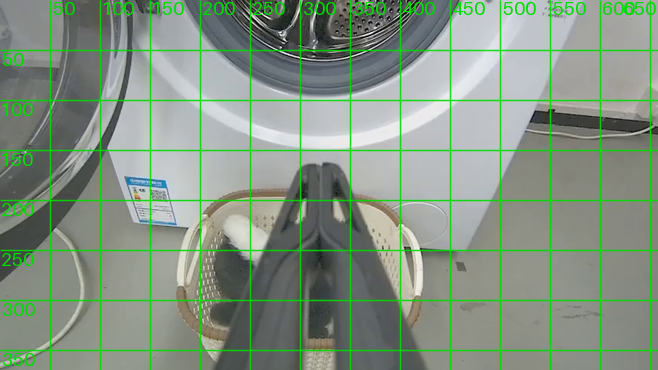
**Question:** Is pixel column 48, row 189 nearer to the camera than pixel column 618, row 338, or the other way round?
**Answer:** Pixel column 48, row 189 is nearer.

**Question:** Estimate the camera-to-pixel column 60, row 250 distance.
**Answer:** Roughly 65.9 cm.

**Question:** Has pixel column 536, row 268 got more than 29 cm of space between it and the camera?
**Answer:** yes

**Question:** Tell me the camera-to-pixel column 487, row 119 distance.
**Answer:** It's about 49.4 cm away.

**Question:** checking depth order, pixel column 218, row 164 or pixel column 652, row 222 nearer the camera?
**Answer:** Pixel column 218, row 164 is closer to the camera.

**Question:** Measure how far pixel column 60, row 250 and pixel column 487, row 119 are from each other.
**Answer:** About 73.9 cm apart.

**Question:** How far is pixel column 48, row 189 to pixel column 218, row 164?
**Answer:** ~29.9 cm

